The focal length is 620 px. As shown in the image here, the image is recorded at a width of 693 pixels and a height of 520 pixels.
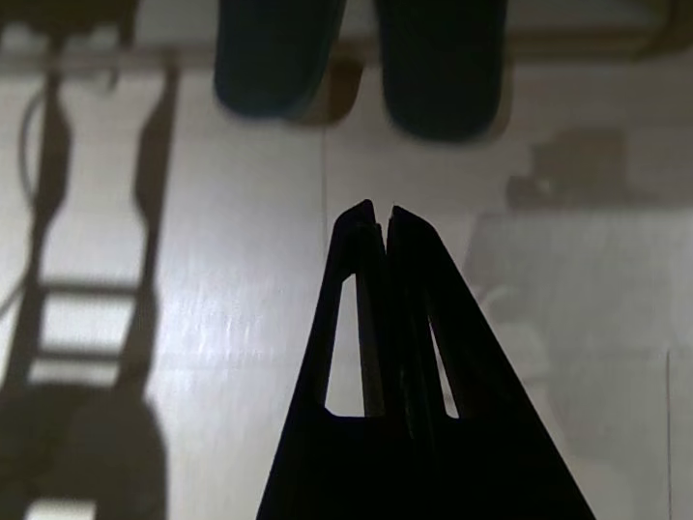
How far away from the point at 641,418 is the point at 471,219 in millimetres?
214

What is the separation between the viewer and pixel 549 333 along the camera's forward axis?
1.705 ft

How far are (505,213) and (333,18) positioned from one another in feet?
0.692

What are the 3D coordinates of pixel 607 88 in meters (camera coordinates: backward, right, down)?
(-0.517, 0.216, -0.143)

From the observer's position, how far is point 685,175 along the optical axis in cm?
51.5

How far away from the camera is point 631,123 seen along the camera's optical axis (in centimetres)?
51.7

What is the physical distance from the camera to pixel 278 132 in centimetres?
52.7

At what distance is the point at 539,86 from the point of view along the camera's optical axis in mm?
517

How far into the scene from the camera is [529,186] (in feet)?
1.706

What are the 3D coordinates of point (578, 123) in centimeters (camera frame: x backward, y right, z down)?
(-51.8, 19.2, -11.4)

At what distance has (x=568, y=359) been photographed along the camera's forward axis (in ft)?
1.701

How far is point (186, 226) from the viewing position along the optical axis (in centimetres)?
53.2

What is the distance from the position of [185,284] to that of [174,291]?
11mm

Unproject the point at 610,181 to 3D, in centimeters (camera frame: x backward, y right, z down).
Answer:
(-51.8, 21.8, -6.6)

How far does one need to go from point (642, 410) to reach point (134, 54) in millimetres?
500

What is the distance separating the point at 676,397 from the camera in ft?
1.685

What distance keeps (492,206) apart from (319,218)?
145mm

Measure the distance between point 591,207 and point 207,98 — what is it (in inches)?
13.26
